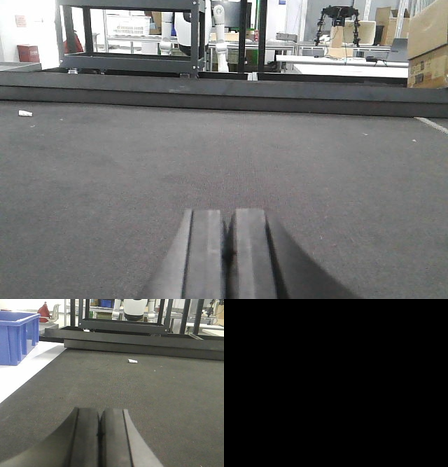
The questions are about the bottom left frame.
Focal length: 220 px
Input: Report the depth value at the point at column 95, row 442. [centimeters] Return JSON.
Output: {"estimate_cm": 8.7}
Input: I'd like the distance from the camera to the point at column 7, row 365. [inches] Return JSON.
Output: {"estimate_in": 30.5}
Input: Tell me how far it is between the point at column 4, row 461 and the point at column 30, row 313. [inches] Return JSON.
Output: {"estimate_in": 34.4}
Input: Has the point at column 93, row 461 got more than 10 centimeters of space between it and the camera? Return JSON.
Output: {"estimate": false}
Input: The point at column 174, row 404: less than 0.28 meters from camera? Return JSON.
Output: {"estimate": false}
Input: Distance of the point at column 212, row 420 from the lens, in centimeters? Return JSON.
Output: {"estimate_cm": 46.1}
